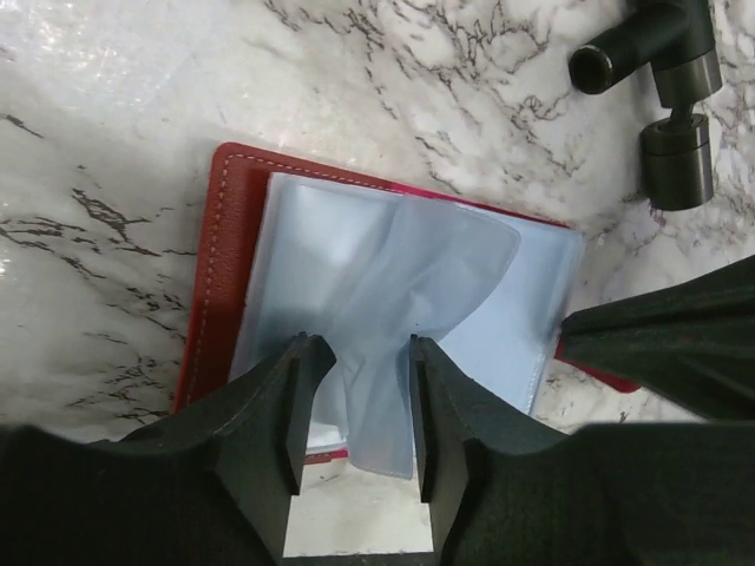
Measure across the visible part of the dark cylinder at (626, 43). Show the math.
Real size ≈ 1.7 cm
Endpoints: (616, 27), (640, 65)
Size in the image = sqrt((640 - 616)^2 + (65 - 27)^2) = 45 px
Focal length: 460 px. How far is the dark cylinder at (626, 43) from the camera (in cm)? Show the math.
Distance = focal length * real size / size in the image = 460 * 1.7 / 45 = 17.4 cm
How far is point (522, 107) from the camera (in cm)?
18.2
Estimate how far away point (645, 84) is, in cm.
22.0
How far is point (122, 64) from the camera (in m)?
0.111
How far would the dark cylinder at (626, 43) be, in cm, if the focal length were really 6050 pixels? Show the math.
Distance = focal length * real size / size in the image = 6050 * 1.7 / 45 = 228.6 cm
